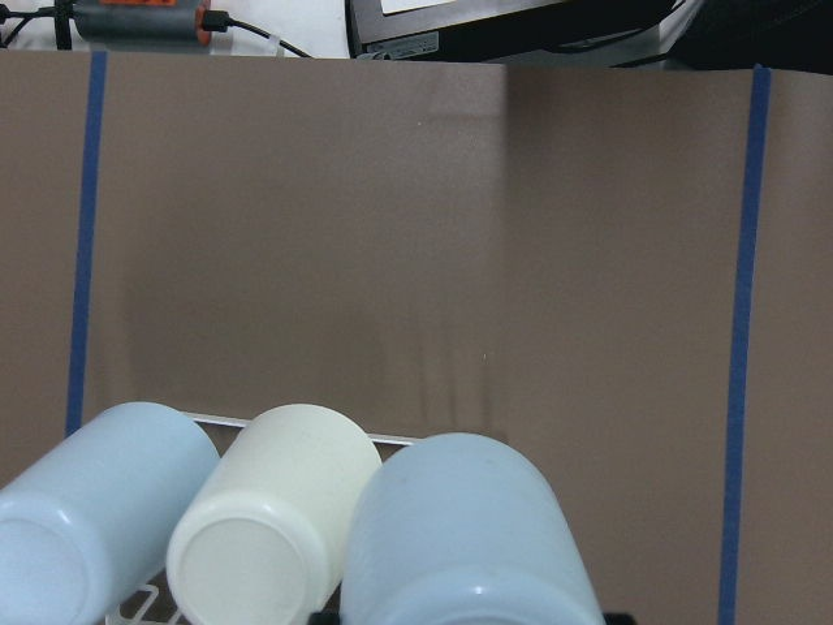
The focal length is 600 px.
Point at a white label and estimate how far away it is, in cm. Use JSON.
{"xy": [418, 44], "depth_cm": 41.6}
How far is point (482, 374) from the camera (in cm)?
36.2
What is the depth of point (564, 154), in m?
0.362
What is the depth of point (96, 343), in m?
0.369
